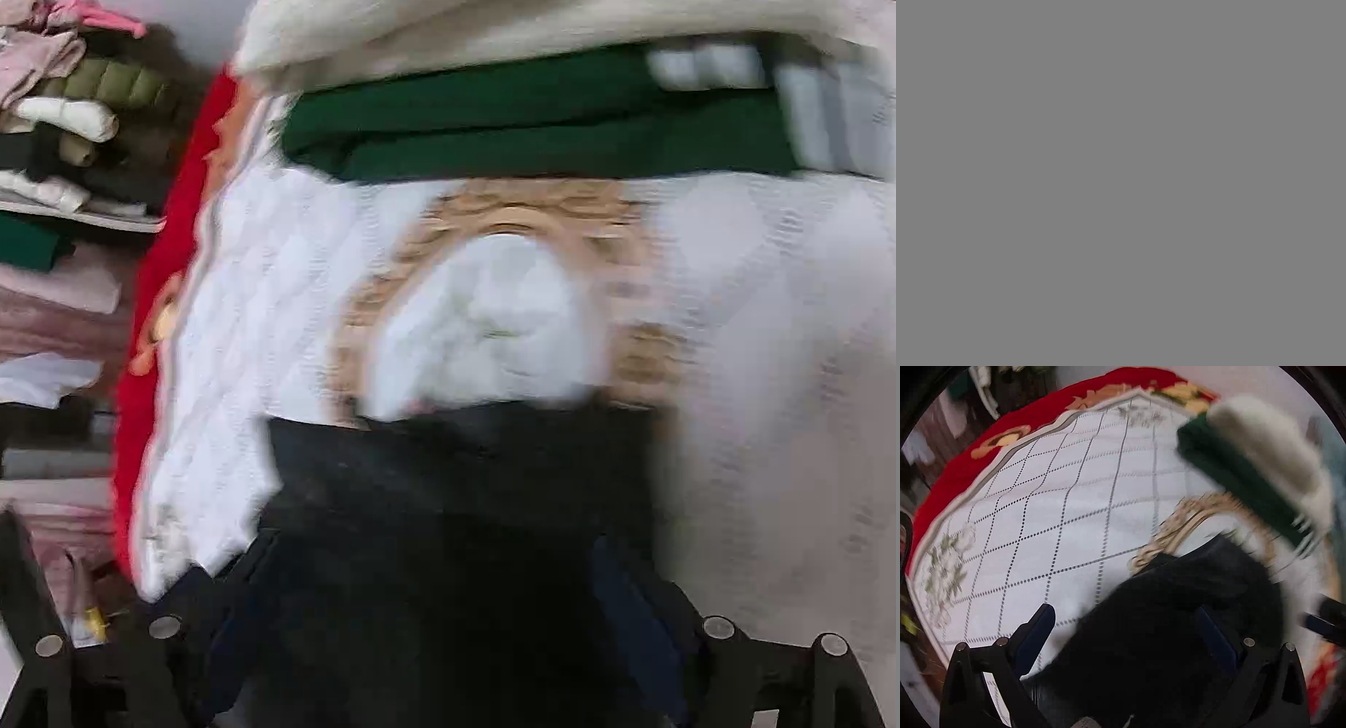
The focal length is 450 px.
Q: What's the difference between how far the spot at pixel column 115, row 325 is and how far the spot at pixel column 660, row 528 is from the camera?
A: The spot at pixel column 115, row 325 sits 3.9ft further back.
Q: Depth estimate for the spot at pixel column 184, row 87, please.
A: It's 4.2ft away.
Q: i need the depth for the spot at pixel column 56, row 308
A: Estimated at 3.8ft.
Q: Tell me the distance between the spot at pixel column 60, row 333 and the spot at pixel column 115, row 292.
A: I get 1.0ft.
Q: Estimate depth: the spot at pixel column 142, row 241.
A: 4.4ft, roughly.
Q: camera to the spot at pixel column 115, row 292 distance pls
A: 4.2ft or so.
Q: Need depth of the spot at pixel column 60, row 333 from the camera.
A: Looks like 4.1ft.
